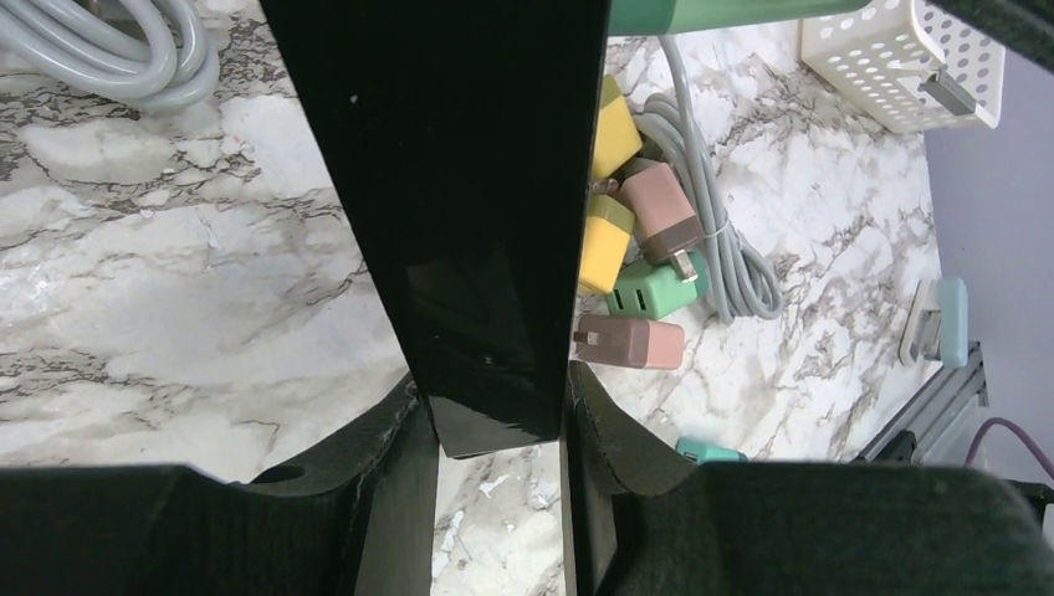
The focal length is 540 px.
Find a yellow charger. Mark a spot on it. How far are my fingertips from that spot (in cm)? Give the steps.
Where the fingertips would meet: pixel (505, 372), depth: about 14.9 cm
Yellow charger: pixel (609, 217), depth: about 26.7 cm
Forward = object depth - fingertip depth = 26.7 - 14.9 = 11.8 cm
Right of the fingertips: about 4.6 cm
Down from the fingertips: about -6.2 cm
Straight-line distance = sqrt(forward^2 + right^2 + down^2) = sqrt(11.8^2 + 4.6^2 + (-6.2)^2) = 14.1 cm
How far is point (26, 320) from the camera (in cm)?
17.6
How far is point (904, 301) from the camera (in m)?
0.567
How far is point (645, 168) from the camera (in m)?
0.302
